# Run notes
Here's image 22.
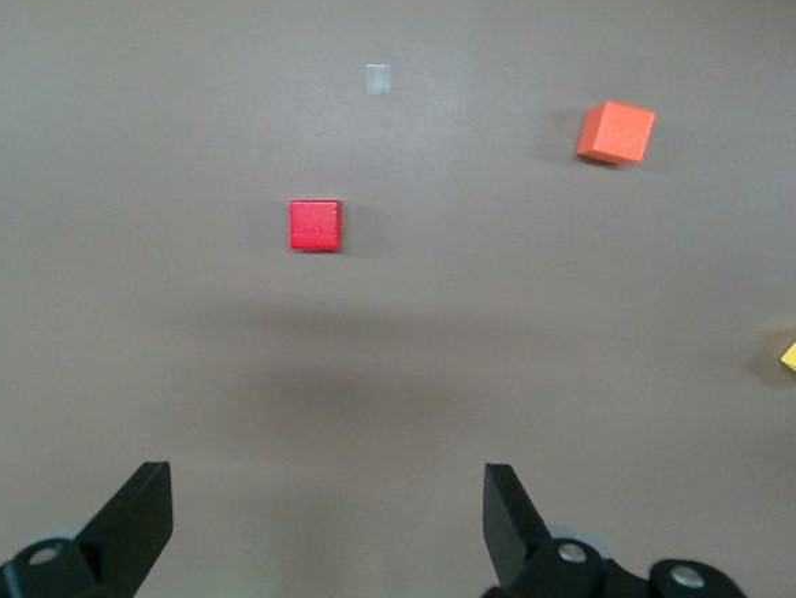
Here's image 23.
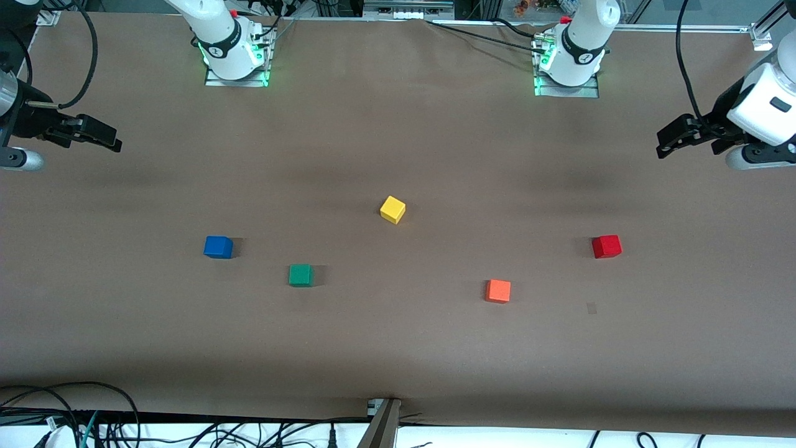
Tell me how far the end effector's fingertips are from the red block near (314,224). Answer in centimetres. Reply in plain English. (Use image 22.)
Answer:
The gap between the jaw tips and the red block near (314,224) is about 39.1 cm.
